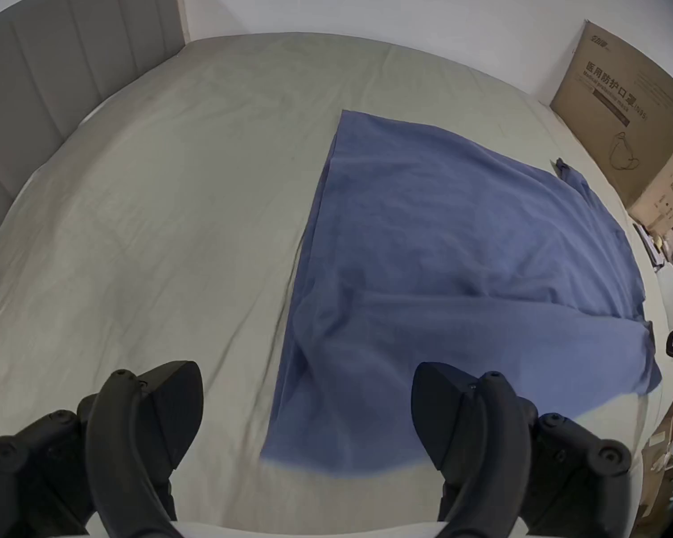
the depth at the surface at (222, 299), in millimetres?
173 mm
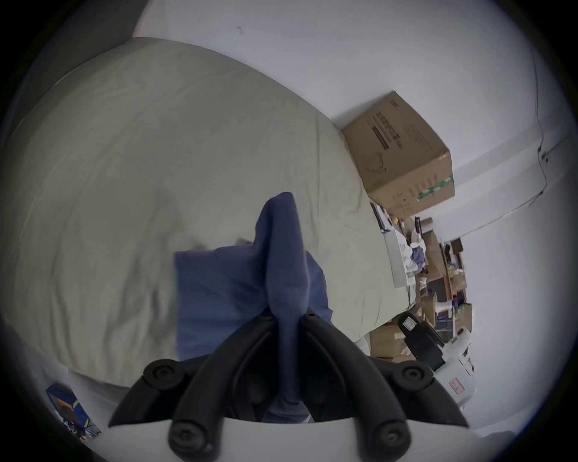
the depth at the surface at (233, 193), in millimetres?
300 mm
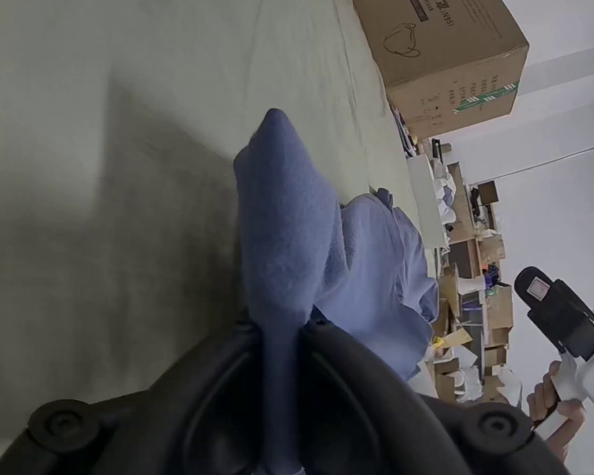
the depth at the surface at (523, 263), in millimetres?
2403 mm
